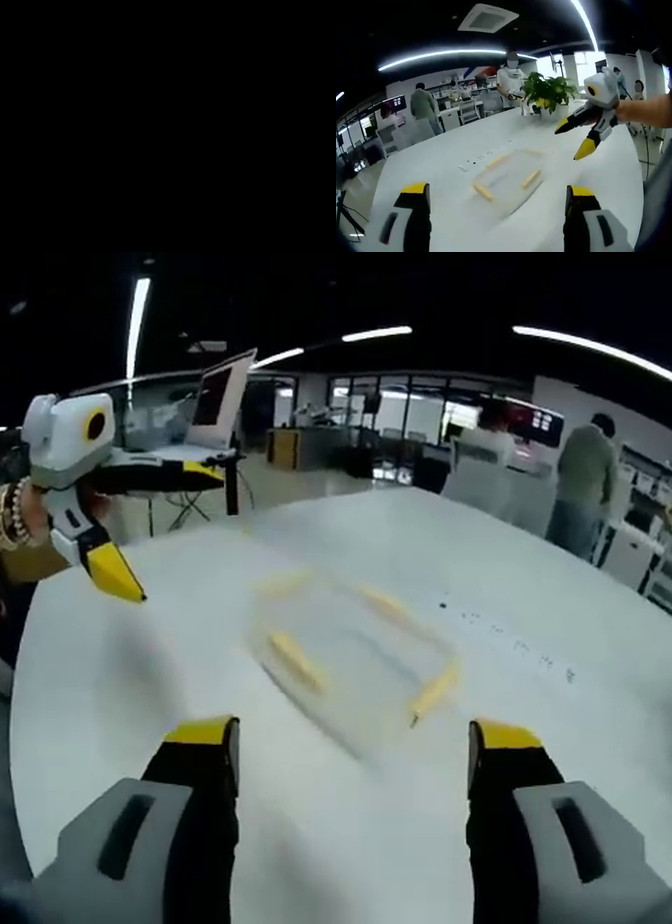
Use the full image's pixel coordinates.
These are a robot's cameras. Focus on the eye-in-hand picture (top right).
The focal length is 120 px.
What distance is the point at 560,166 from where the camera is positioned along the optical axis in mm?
326

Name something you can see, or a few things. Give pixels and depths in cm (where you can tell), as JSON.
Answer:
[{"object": "potted green plant", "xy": [545, 92], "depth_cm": 64.3}, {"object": "clear plastic food container", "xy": [506, 180]}, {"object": "white table", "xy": [462, 227], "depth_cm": 17.1}]

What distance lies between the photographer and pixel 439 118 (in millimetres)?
2557

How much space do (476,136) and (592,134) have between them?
62.4cm

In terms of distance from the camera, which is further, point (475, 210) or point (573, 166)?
point (573, 166)

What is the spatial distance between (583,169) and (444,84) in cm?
577.9

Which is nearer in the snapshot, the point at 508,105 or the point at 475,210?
the point at 475,210

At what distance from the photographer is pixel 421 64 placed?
3.638 m

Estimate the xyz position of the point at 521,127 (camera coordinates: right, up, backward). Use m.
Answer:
(0.109, -0.010, -0.716)

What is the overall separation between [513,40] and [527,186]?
4.768 meters

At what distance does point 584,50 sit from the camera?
3586mm

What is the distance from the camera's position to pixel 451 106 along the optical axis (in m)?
4.212

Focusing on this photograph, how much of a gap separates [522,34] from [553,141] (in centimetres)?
420.7

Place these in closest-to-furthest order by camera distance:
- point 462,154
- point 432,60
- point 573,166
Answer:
point 573,166
point 462,154
point 432,60

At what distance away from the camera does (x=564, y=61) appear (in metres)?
4.561

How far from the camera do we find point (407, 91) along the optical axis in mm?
3705

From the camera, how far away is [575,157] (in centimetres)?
18.6

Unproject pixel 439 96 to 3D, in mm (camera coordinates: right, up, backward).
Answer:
(-2905, 1348, -4638)
